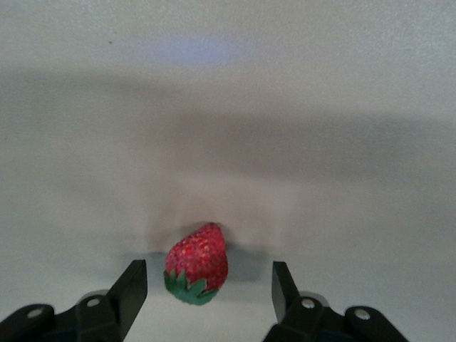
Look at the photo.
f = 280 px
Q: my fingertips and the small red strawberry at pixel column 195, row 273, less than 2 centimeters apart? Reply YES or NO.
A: NO.
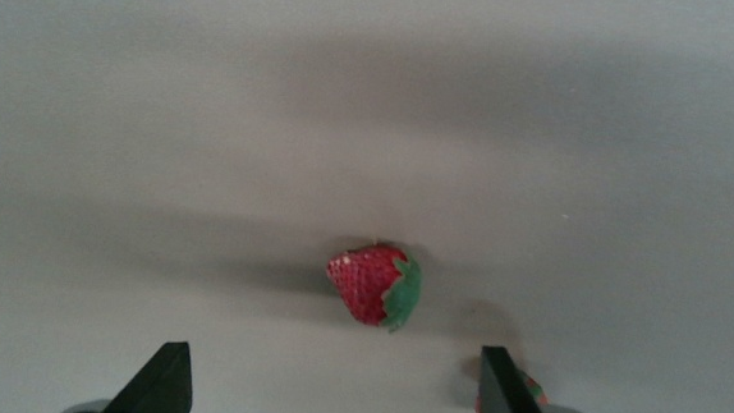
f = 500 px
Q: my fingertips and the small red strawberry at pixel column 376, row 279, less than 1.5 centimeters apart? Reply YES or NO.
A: NO.
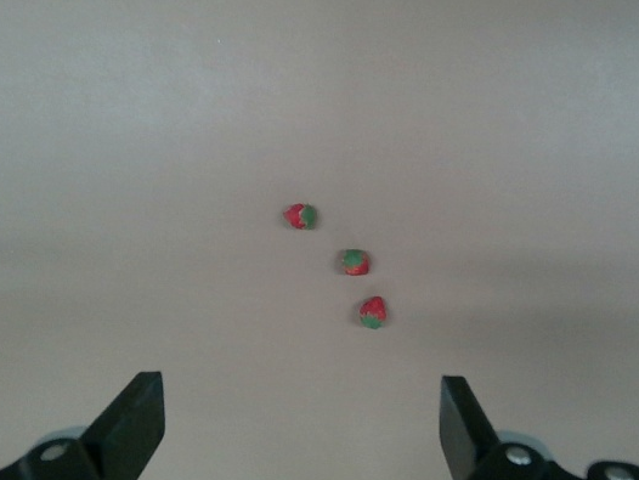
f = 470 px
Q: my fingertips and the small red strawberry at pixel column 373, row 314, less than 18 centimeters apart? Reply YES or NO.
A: NO.
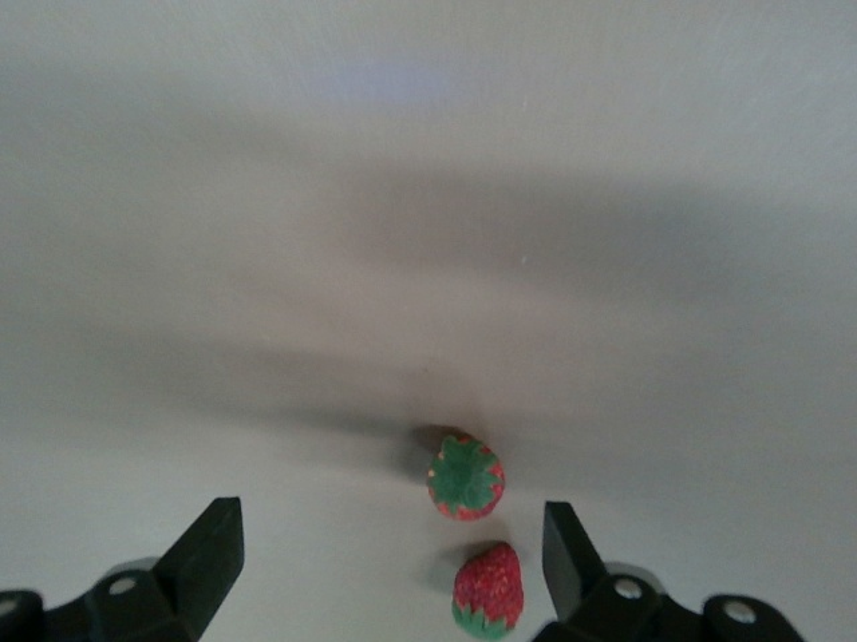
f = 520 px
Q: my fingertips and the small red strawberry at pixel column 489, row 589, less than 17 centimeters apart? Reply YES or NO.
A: YES.
